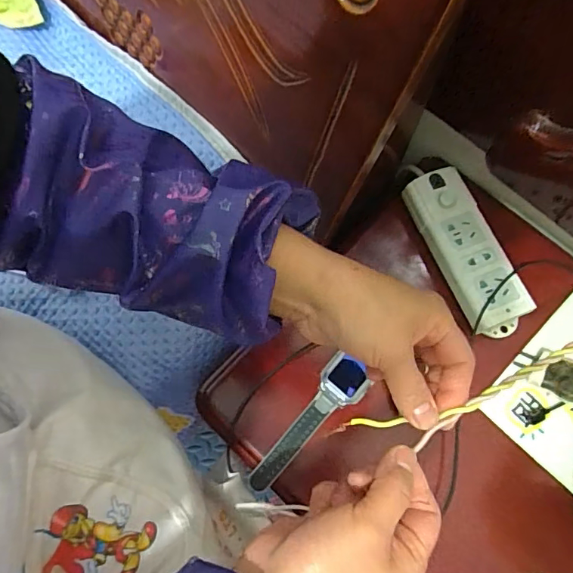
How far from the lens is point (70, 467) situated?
0.334 metres

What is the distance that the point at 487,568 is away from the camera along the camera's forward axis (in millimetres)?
432

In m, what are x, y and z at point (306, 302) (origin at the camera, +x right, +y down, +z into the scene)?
(0.012, 0.009, 0.272)

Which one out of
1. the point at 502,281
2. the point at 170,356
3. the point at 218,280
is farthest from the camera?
the point at 170,356

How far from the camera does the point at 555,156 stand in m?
0.344

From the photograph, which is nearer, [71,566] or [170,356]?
[71,566]

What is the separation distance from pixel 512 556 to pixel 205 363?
1.133 ft

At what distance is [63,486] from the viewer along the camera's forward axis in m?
0.332

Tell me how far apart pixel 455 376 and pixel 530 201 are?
0.267m

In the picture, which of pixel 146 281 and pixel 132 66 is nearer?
pixel 146 281

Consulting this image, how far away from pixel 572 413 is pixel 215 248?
1.241 ft

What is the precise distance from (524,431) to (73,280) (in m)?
0.402

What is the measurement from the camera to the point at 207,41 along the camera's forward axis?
65.3cm

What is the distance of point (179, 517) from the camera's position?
14.70 inches

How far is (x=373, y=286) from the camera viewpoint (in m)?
0.263

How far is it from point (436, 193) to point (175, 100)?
27.8cm

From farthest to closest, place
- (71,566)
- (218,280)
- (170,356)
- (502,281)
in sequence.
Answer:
(170,356), (502,281), (71,566), (218,280)

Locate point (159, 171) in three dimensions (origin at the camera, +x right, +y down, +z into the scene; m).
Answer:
(-0.071, -0.065, 0.266)

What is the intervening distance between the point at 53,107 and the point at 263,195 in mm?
117

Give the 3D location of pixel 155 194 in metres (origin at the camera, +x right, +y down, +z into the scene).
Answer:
(-0.073, -0.051, 0.262)

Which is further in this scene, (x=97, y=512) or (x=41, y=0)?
(x=41, y=0)

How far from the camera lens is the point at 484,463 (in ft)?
1.609

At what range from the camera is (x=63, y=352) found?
0.375 metres
